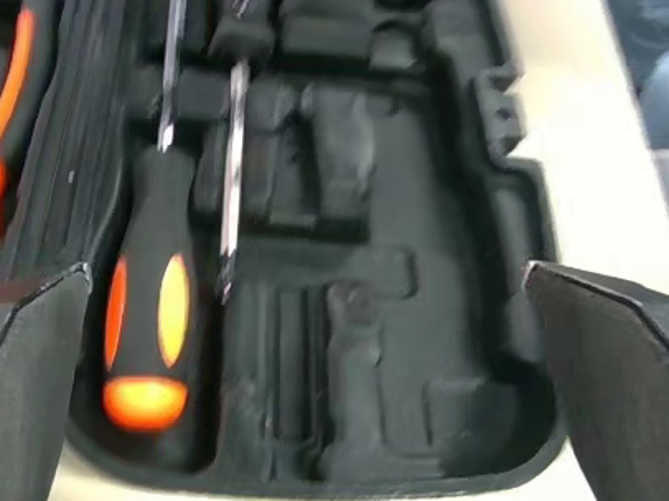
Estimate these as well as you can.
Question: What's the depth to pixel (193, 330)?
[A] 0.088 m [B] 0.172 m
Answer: B

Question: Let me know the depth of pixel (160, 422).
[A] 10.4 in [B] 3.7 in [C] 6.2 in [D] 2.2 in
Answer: C

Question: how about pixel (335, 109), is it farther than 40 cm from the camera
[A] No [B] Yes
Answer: A

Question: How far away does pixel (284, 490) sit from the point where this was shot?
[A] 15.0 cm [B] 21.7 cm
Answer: A

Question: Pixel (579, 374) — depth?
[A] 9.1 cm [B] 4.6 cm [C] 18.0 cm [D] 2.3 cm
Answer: A

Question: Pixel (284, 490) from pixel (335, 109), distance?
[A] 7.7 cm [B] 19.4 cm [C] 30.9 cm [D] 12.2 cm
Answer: D

